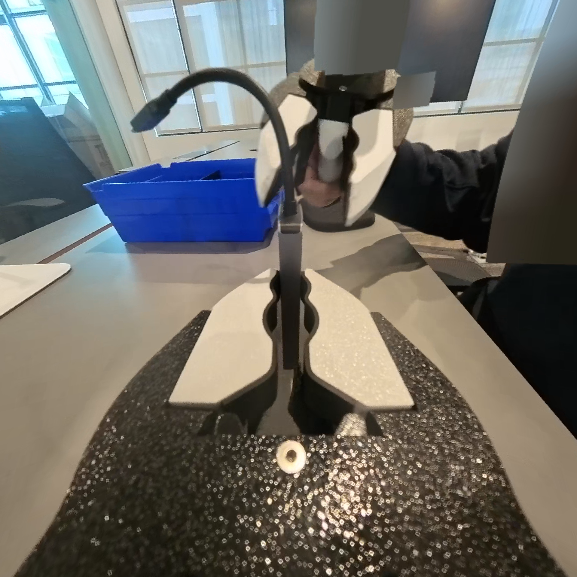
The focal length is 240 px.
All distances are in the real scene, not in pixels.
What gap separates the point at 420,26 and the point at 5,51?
5116 millimetres

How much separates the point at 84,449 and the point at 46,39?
5.41 meters

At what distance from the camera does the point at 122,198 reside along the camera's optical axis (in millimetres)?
385

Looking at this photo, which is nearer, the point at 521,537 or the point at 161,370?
the point at 521,537

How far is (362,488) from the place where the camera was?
0.149 feet

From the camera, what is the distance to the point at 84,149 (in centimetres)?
322.9

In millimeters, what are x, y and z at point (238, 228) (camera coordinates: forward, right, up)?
(400, -82, 100)

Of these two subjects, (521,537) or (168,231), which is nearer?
(521,537)

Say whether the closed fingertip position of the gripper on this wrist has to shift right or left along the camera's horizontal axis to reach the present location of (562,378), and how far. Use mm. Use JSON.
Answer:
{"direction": "right", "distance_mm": 182}

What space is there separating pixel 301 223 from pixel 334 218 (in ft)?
1.15

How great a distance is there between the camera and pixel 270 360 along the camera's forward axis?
75 mm

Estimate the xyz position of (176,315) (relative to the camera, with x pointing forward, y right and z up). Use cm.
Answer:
(26.6, -12.3, -3.0)

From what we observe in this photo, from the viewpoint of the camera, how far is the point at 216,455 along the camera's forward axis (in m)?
0.05

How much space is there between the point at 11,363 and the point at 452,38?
10.793 feet

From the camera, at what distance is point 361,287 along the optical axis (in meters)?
0.29

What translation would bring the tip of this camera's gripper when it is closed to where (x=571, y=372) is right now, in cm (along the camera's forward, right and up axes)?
(1.3, 18.3, -6.4)

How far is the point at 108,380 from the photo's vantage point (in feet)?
0.66

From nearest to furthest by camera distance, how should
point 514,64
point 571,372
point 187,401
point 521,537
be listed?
1. point 521,537
2. point 187,401
3. point 571,372
4. point 514,64

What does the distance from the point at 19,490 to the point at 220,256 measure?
0.961ft

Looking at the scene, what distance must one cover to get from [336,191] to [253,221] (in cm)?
19.0

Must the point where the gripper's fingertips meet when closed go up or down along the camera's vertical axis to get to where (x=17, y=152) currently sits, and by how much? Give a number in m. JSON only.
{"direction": "up", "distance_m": 0.511}

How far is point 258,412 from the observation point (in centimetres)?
7.4

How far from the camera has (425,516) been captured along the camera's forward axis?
42 millimetres

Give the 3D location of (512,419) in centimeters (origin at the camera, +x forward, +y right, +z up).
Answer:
(15.9, 14.7, -8.6)

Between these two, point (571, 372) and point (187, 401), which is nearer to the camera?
point (187, 401)

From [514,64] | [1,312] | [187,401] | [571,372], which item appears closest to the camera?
[187,401]

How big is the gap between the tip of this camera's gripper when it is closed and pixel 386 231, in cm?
33.6
